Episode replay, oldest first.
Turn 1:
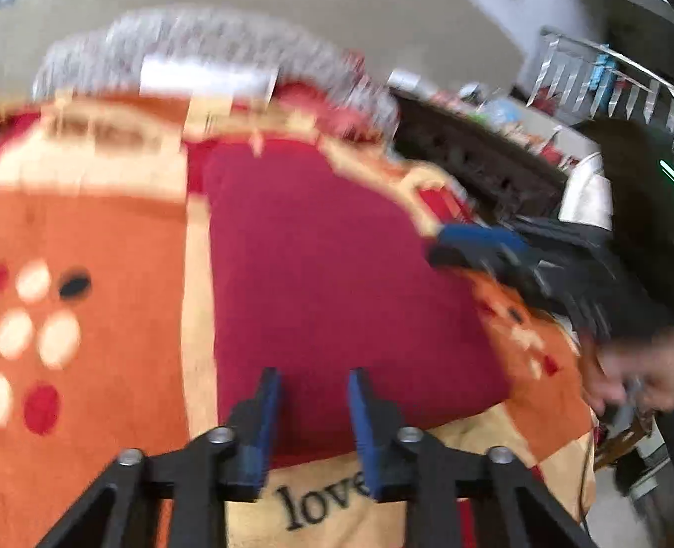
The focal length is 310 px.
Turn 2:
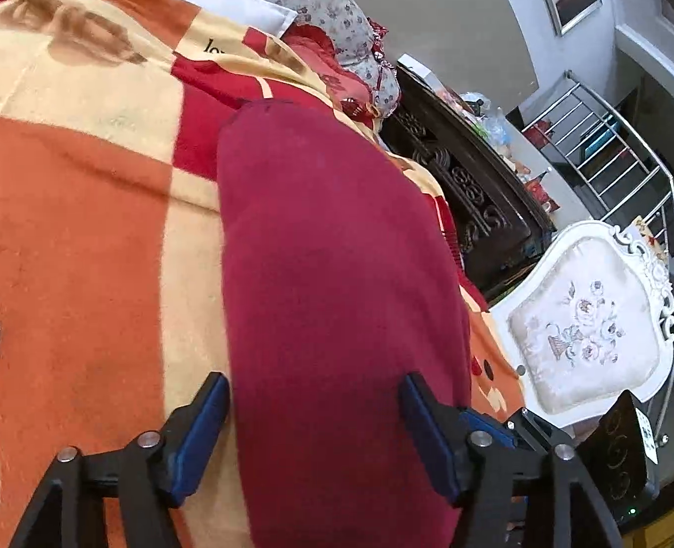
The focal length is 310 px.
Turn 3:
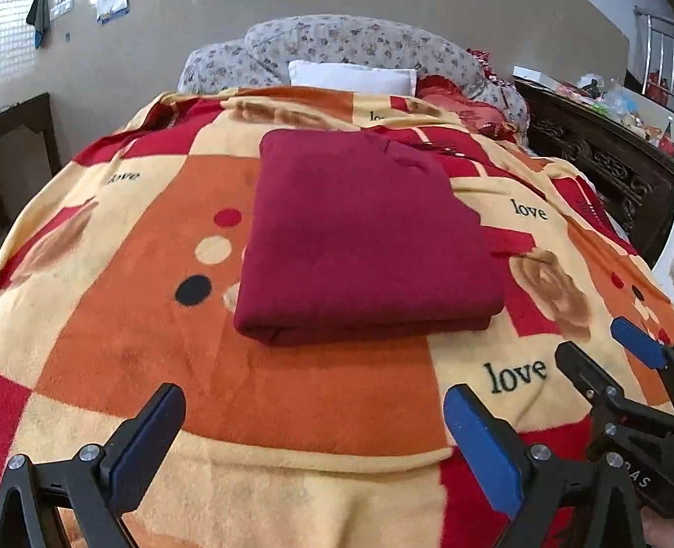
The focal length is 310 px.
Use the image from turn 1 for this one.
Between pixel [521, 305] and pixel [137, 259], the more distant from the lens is pixel [521, 305].
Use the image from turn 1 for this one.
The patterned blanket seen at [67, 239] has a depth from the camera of 7 inches.
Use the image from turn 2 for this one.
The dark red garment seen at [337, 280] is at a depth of 5 inches.
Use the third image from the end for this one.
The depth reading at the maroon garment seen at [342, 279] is 8 inches.
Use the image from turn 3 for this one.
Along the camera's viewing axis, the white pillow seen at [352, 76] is 32 inches out.
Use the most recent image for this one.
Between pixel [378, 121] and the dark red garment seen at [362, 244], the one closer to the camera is the dark red garment seen at [362, 244].
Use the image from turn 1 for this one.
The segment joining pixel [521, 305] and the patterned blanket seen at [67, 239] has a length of 23 inches.
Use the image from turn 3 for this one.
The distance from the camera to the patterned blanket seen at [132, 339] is 6 inches.
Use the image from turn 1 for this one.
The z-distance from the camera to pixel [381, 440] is 3 inches.
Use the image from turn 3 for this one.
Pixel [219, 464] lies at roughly 5 inches from the camera.
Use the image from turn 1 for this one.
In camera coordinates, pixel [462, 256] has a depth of 7 inches.
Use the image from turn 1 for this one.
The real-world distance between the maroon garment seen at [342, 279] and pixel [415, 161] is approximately 49 inches.
